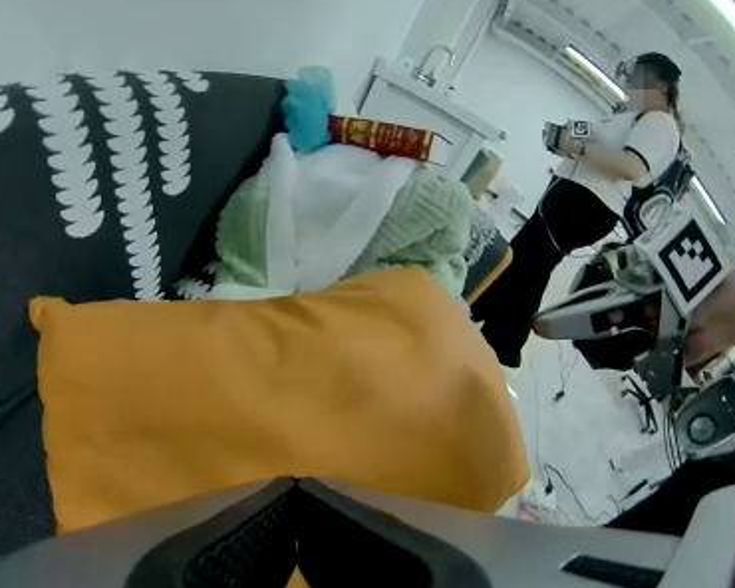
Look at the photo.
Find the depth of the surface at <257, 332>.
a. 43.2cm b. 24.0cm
b
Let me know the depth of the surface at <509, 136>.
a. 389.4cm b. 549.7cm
a
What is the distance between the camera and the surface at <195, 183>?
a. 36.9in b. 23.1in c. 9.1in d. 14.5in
d
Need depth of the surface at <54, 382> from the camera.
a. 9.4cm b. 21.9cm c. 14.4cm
c
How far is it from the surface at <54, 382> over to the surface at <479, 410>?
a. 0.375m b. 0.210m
a
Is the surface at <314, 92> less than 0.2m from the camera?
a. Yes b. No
b
